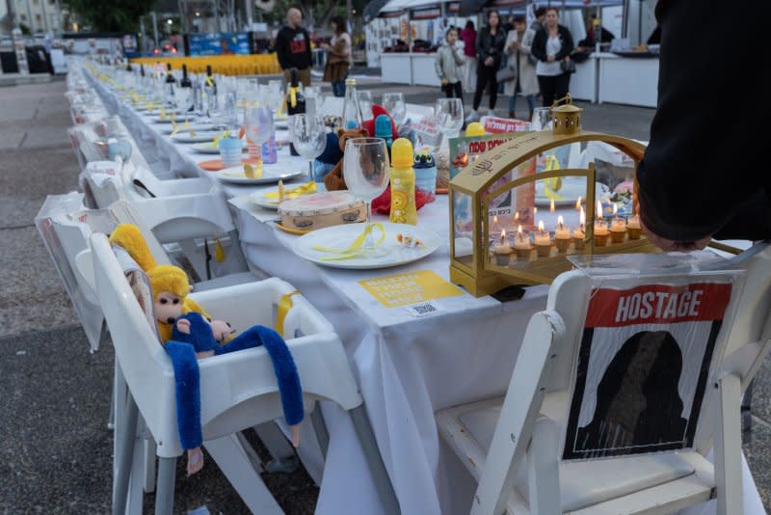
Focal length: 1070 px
Question: depth from camera for the paper card on table at (409, 287)
(a) 0.94m
(b) 7.15m
(c) 1.84m
(d) 3.63m
Answer: (c) 1.84m

Question: Please tell me the depth of the blue and yellow plush toy at (204, 343) as seen from the camera.
(a) 1.89m
(b) 0.72m
(c) 1.16m
Answer: (a) 1.89m

Question: Depth ordering question: the wine bottle at (294, 106) in front of the glassware on table at (366, 177) relative to the camera?
(a) Yes
(b) No
Answer: (b) No

Question: Taking depth into account, what's the distance between the wine bottle at (294, 106) and the paper card on table at (409, 287)?
(a) 2.77m
(b) 1.72m
Answer: (b) 1.72m

